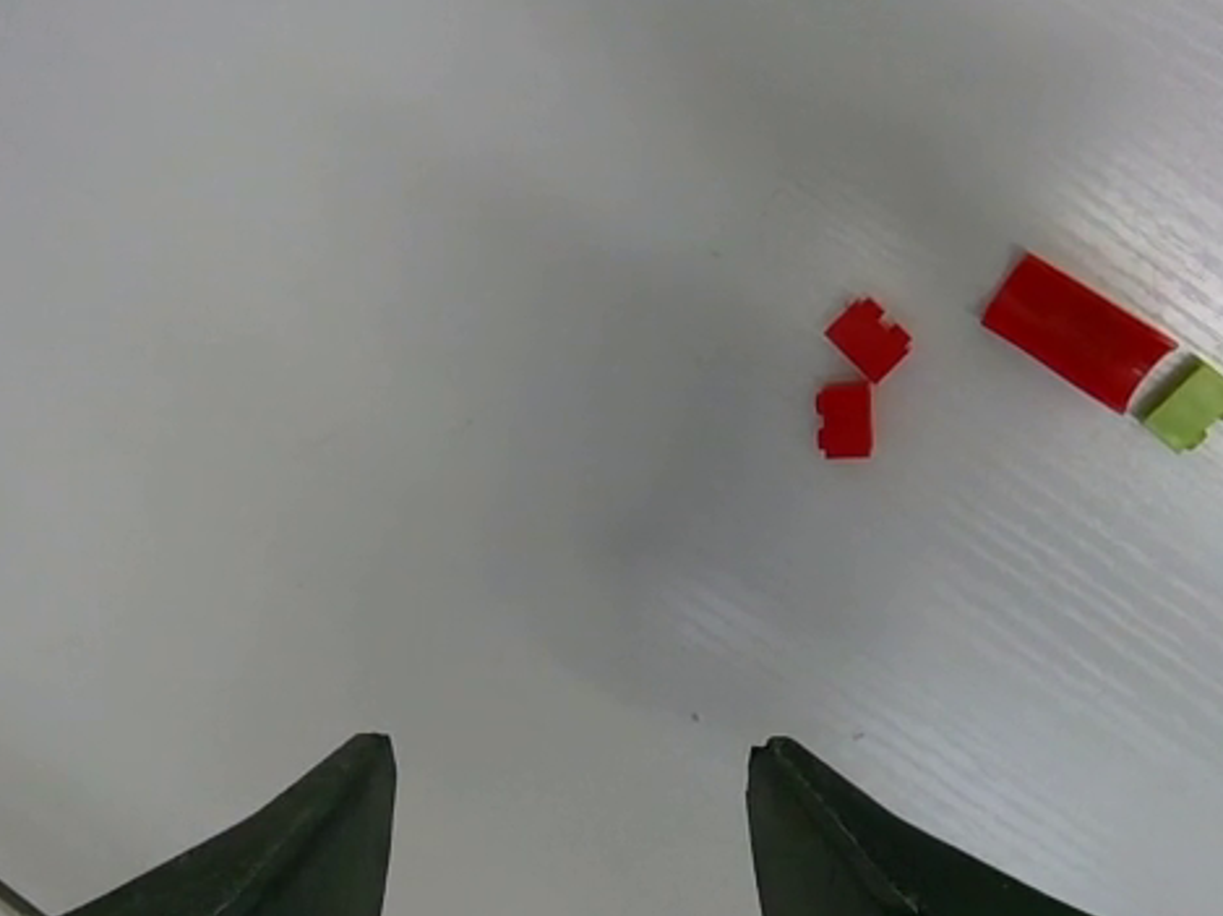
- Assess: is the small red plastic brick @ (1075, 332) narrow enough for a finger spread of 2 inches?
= yes
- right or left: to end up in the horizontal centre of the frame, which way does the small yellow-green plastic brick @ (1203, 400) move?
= left
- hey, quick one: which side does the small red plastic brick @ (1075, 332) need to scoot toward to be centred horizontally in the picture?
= left
